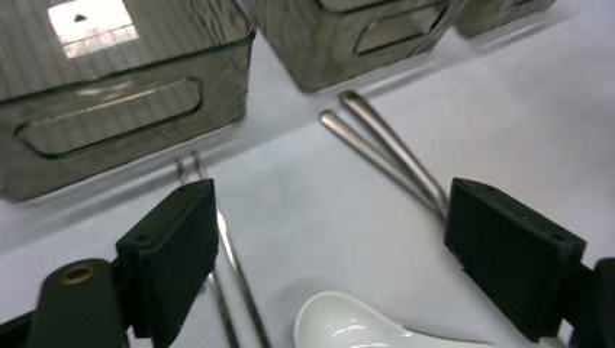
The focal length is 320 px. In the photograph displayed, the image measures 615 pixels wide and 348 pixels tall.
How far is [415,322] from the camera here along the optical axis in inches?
7.73

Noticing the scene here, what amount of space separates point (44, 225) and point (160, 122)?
8.6 cm

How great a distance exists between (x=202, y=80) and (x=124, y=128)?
3.07 inches

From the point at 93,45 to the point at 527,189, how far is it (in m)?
0.354

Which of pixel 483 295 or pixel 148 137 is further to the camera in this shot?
pixel 483 295

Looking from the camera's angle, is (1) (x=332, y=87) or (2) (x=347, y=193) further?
(1) (x=332, y=87)

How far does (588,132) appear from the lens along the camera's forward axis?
0.984ft

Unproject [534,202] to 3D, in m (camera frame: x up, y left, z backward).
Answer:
(-0.023, -0.184, -0.253)

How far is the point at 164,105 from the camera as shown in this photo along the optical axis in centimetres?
21.8

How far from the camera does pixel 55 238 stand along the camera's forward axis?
17.4cm

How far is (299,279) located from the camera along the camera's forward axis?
0.192 m

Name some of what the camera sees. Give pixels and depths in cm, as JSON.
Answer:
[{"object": "chopsticks", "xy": [229, 254], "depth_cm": 19.0}, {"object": "spoon bowl", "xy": [348, 326], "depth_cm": 18.7}]

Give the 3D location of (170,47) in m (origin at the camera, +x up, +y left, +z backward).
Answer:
(0.098, 0.105, -0.241)

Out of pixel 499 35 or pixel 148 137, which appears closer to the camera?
pixel 148 137

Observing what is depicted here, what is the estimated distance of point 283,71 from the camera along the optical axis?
0.254 m

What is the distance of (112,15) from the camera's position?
242 mm

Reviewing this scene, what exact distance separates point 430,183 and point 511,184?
80 mm

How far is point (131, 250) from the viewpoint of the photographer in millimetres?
62
